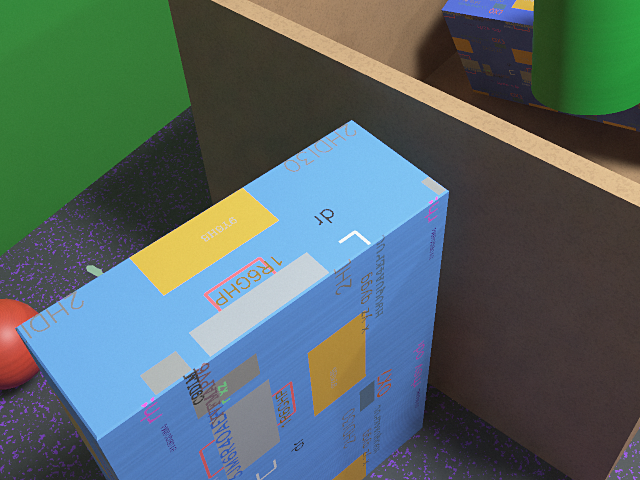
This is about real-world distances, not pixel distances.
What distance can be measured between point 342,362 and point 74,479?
216 millimetres

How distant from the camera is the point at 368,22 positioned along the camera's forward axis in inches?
22.68

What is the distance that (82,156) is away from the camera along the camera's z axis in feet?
2.79

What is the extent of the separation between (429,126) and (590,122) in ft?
1.13

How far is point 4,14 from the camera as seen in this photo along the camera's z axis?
697 millimetres

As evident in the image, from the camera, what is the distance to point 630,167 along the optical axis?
0.61 meters

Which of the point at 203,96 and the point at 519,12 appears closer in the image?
the point at 203,96

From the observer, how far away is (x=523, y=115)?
65.7 cm

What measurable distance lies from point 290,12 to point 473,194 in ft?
0.67

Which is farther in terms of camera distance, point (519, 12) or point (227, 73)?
point (519, 12)

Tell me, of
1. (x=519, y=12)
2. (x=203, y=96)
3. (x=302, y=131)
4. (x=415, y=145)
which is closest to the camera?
(x=415, y=145)

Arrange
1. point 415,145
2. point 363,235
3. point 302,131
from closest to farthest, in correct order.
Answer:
point 363,235 → point 415,145 → point 302,131

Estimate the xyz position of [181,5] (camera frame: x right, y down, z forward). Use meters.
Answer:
(-0.073, -0.124, 0.423)

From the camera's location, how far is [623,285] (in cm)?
33.4

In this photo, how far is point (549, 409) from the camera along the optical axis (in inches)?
16.97

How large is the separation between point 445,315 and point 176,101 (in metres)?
0.58

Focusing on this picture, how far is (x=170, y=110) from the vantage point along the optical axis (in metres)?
0.93

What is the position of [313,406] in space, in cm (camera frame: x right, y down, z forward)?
(-0.3, 7.5, 36.0)

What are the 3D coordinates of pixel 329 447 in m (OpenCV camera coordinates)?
(0.005, 0.104, 0.402)

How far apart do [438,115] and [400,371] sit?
0.446ft

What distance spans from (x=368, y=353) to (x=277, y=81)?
146 millimetres

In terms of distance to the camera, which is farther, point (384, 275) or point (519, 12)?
point (519, 12)

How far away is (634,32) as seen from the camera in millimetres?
451
